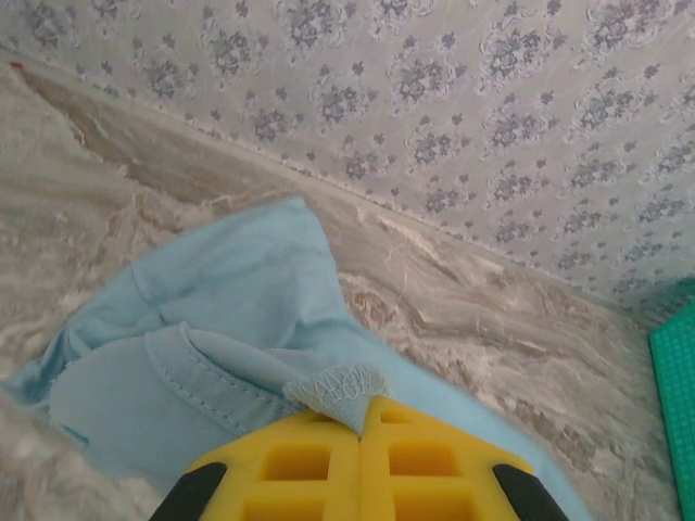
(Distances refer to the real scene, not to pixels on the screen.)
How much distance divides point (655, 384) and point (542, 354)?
21.9 cm

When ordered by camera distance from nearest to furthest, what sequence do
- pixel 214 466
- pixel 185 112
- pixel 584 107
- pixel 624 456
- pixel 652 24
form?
1. pixel 214 466
2. pixel 652 24
3. pixel 584 107
4. pixel 185 112
5. pixel 624 456

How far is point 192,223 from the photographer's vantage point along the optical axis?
0.42m

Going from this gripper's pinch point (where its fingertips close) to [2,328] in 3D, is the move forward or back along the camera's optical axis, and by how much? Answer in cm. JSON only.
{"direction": "forward", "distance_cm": 21.6}

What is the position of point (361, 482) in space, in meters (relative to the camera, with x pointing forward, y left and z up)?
(0.060, -0.001, -0.031)

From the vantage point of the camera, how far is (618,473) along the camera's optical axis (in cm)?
50.1

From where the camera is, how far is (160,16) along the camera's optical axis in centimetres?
38.9

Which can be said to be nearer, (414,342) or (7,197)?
(7,197)

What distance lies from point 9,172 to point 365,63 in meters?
0.33

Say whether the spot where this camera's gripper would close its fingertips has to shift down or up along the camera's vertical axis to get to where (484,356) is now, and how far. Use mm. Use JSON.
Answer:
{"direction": "down", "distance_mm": 77}

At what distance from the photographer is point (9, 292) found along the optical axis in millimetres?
321

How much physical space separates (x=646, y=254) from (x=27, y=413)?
0.71 meters

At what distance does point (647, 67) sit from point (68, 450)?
55.9cm

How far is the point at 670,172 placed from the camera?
0.47 meters

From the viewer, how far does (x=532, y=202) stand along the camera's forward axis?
529mm

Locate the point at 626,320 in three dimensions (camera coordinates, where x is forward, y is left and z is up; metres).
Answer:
(0.658, -0.426, -0.093)

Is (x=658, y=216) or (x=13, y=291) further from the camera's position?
(x=658, y=216)

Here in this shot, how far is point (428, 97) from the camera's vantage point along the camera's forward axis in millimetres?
426

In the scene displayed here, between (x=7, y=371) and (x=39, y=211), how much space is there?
13.7 centimetres

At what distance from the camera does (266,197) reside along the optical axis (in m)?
0.47

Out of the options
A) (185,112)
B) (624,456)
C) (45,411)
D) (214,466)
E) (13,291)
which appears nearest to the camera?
(214,466)

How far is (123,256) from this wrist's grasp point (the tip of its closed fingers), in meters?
0.35

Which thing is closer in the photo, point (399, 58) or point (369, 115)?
point (399, 58)

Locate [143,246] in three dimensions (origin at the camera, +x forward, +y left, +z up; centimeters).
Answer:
(38.4, 18.9, 1.3)

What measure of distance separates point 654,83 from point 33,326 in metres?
0.56

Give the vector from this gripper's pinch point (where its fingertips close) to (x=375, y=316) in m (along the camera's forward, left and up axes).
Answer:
(0.365, -0.023, -0.024)

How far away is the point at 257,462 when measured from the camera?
6.5 cm
